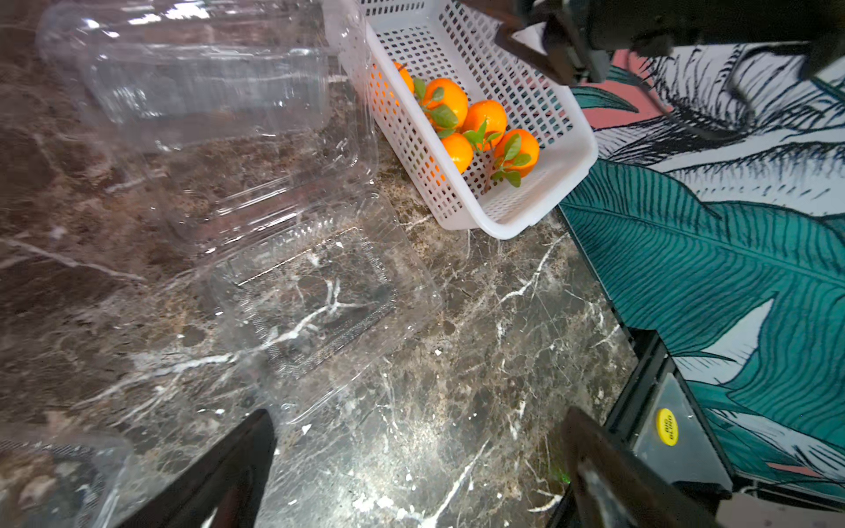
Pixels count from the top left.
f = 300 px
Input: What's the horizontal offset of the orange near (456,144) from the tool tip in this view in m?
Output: right by 0.047 m
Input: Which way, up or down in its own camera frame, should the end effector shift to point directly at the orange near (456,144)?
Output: up
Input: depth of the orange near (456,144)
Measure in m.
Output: 0.341 m
